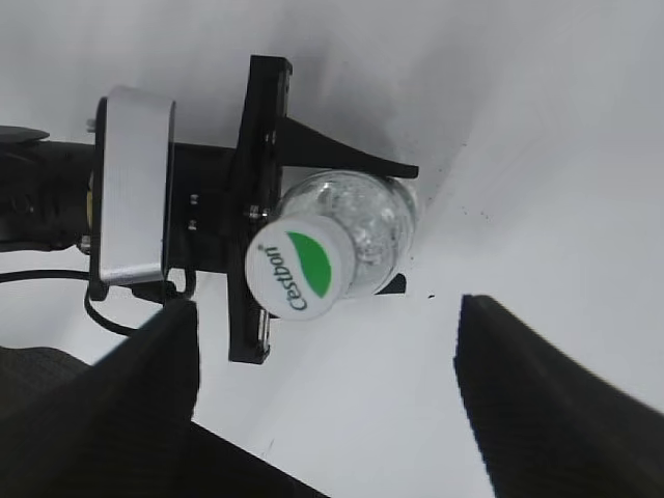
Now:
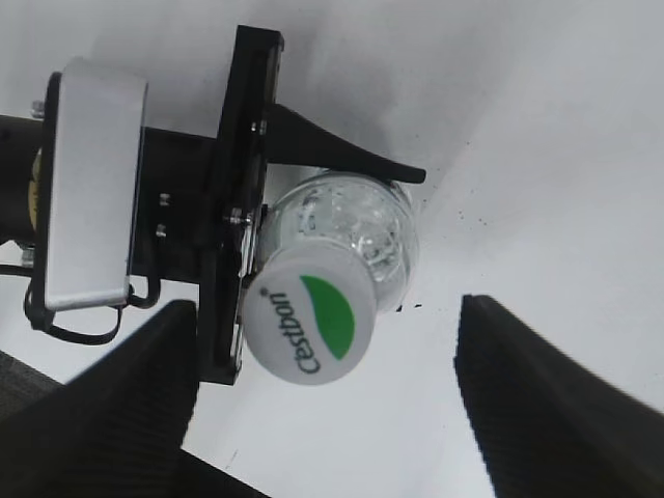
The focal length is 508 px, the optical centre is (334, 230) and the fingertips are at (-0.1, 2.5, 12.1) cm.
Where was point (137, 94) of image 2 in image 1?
[165, 109]
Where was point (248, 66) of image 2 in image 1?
[260, 88]
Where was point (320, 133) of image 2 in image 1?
[323, 138]
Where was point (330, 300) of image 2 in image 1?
[311, 250]
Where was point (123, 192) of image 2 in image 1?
[156, 182]
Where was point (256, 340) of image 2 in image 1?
[256, 287]
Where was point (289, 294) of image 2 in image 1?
[280, 248]
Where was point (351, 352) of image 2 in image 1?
[330, 292]
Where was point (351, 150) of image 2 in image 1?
[349, 152]
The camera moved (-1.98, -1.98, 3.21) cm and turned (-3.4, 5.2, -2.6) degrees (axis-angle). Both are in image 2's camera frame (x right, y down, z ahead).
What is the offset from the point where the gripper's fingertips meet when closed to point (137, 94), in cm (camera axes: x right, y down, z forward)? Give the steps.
In image 1: (165, 109)
Lens distortion: small
With the camera's turn undone = (165, 109) rotated by (3.4, -5.2, 2.6) degrees = (115, 63)
Shift in y = 63 − 94 = -31 px
Pixels from centre = 63 − 230 = -167 px
Depth = (focal length × move down − pixels from centre × move ahead) ÷ shift = (508 × (-1.98) − (-167) × 3.21) ÷ (-31) = (-1005.84 − (-536.07)) ÷ (-31) = -469.77 ÷ (-31) = 15.2 cm
Right of the camera = (x − centre x) × depth ÷ focal length = (137 − 334) × 15.2 ÷ 508 = -5.9 cm
Down from the camera = (y − centre y) × depth ÷ focal length = (94 − 230) × 15.2 ÷ 508 = -4.1 cm
From the fingertips = (right, down, depth) − fingertips = (-5.9, -4.1, 15.2) − (-0.1, 2.5, 12.1) = (-5.8, -6.6, 3.1) cm
Would closing now pinch that exact spot? no
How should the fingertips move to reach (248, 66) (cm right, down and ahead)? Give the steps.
In image 1: (260, 88)
Lens distortion: small
With the camera's turn undone = (260, 88) rotated by (3.4, -5.2, 2.6) degrees = (218, 48)
Shift in x = 218 − 248 = -30 px
Pixels from centre = 218 − 334 = -116 px
Depth = (focal length × move right − pixels from centre × move ahead) ÷ shift = (508 × (-1.98) − (-116) × 3.21) ÷ (-30) = (-1005.84 − (-372.36)) ÷ (-30) = -633.48 ÷ (-30) = 21.1 cm
Right of the camera = (x − centre x) × depth ÷ focal length = (248 − 334) × 21.1 ÷ 508 = -3.6 cm
Down from the camera = (y − centre y) × depth ÷ focal length = (66 − 230) × 21.1 ÷ 508 = -6.8 cm
From the fingertips = (right, down, depth) − fingertips = (-3.6, -6.8, 21.1) − (-0.1, 2.5, 12.1) = (-3.5, -9.3, 9.0) cm
Would closing now pinch that exact spot? no
